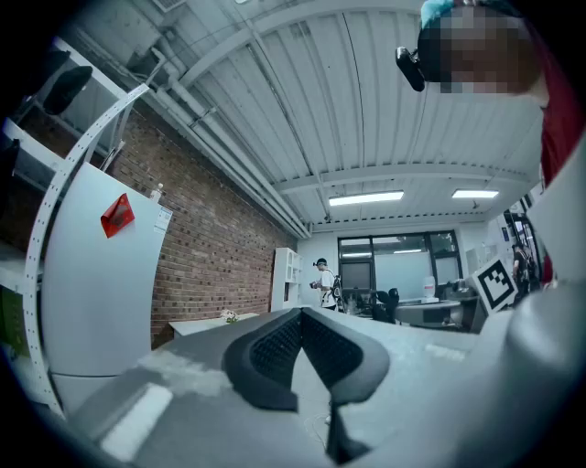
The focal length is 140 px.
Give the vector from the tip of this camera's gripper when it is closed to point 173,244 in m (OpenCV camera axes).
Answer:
(-1.129, 0.004, 0.911)

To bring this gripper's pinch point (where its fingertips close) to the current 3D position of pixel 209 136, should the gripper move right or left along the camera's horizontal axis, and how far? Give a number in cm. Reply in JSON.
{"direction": "left", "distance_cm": 88.5}

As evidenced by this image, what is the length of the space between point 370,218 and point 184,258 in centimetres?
369.3

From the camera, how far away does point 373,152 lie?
154.4 cm

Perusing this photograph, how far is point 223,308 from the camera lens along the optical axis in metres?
1.47

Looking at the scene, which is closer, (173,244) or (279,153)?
(173,244)

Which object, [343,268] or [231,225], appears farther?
[343,268]

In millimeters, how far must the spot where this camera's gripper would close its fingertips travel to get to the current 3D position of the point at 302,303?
3509

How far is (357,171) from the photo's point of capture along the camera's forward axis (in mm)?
1783

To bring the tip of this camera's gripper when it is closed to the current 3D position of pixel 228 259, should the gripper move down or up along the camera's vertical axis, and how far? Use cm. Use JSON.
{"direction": "down", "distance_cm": 21.3}

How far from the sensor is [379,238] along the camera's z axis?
3.35m

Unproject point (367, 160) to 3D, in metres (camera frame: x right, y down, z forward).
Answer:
(1.011, -1.110, 1.687)

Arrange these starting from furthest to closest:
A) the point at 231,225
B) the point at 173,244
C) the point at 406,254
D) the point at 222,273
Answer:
the point at 406,254 → the point at 231,225 → the point at 222,273 → the point at 173,244

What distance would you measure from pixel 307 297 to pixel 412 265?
109.23 inches

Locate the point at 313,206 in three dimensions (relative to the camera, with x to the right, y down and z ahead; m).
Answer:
(0.381, -0.709, 2.984)

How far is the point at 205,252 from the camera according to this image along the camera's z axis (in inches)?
52.85

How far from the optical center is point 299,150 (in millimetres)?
1678

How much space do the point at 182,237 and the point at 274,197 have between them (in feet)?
4.96

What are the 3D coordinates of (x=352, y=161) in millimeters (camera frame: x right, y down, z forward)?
(794, -1101, 1747)

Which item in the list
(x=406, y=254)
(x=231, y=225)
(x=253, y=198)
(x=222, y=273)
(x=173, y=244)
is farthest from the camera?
(x=406, y=254)

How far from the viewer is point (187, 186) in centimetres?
115.1

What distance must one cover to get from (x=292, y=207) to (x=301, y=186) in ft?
3.25

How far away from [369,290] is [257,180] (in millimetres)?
3442

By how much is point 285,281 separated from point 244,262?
837mm

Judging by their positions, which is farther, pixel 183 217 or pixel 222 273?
pixel 222 273

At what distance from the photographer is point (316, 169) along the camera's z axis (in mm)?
1706

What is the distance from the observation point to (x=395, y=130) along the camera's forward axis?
1.17 m
